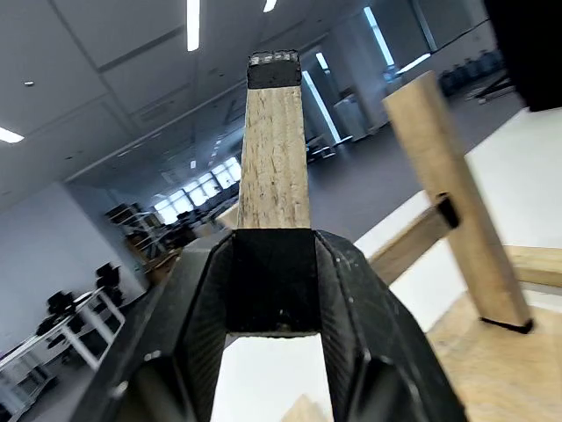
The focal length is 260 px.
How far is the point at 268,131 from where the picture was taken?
0.392 feet

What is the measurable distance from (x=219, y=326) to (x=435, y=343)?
241mm

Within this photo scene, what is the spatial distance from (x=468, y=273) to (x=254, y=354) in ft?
1.047

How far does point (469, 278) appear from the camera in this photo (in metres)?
0.224

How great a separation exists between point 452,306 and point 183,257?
282mm

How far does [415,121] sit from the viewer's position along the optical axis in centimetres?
20.5

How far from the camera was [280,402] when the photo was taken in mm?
310

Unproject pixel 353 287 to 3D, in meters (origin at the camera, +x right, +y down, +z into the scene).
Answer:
(0.017, 0.014, 0.060)

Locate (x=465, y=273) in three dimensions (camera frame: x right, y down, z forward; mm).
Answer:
(156, 41, 225)

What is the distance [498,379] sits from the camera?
0.189 meters

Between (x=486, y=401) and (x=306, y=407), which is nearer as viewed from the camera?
(x=486, y=401)

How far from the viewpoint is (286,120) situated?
122mm

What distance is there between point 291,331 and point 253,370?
0.349 m

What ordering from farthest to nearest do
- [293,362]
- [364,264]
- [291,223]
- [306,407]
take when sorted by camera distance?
1. [293,362]
2. [306,407]
3. [291,223]
4. [364,264]

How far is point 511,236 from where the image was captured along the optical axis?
13.09 inches

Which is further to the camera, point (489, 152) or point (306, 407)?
point (489, 152)

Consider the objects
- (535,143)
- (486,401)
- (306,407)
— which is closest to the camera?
(486,401)

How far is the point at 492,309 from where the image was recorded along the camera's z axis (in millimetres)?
219

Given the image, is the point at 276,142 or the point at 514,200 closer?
the point at 276,142

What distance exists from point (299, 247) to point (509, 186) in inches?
19.11

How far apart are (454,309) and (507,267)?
0.239 ft

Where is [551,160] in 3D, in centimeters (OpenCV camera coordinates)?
(42.3, -10.0, 41.2)

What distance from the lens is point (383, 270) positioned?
0.630 feet
